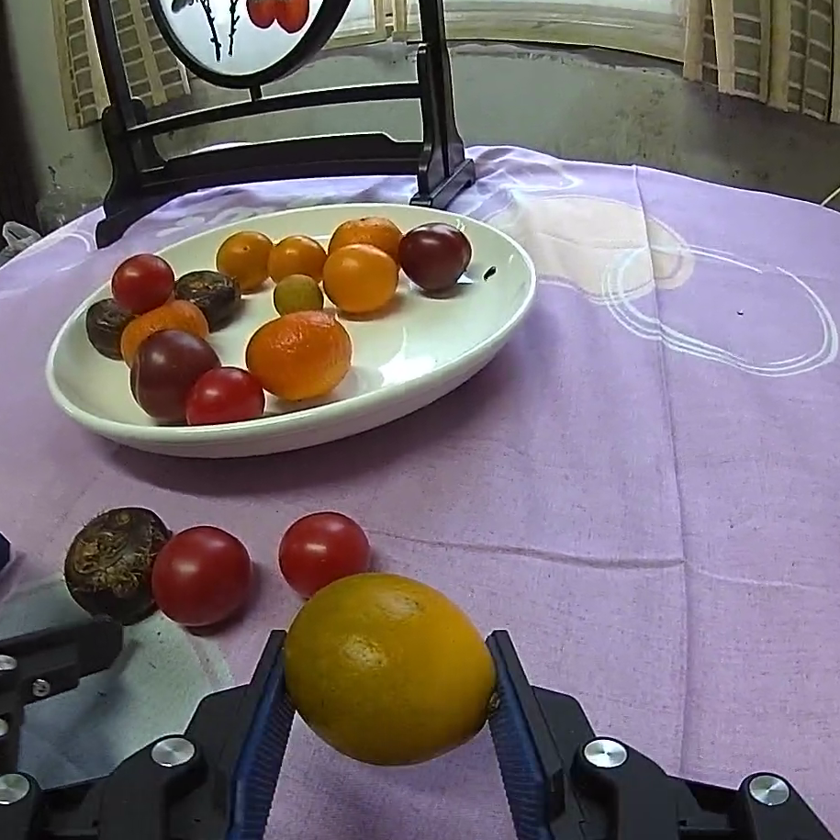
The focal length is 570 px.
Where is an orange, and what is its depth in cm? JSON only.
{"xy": [390, 675], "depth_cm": 9.5}
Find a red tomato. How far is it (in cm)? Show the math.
Location: (324, 546)
Edge pixels: (280, 568), (362, 530)
Span in the image = √((362 - 280)² + (568 - 530)²) = 90 px
Actual span ≈ 2.7 cm
Distance = focal length × actual span / span in the image = 570 × 2.7 / 90 = 17.1 cm
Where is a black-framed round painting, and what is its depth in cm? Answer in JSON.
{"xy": [238, 28], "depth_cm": 35.7}
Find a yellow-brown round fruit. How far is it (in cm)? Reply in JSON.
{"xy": [298, 294], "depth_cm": 27.3}
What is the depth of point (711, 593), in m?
0.16
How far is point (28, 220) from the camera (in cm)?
122.8
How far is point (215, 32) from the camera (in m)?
0.37
